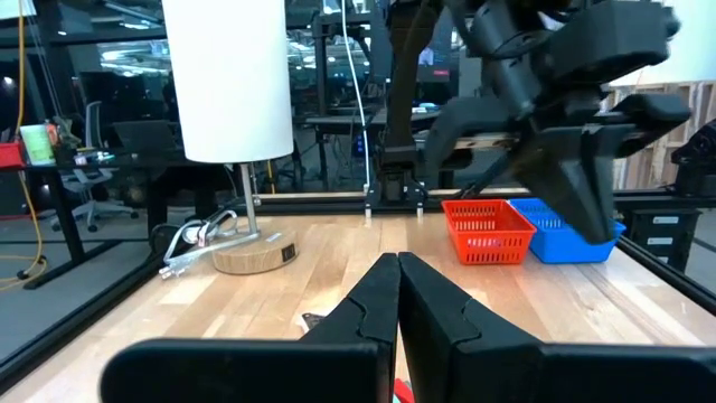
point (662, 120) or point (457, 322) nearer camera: Point (457, 322).
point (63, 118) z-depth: 333.1 centimetres.
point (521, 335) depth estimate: 6.1 centimetres.
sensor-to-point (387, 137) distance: 68.8 centimetres.
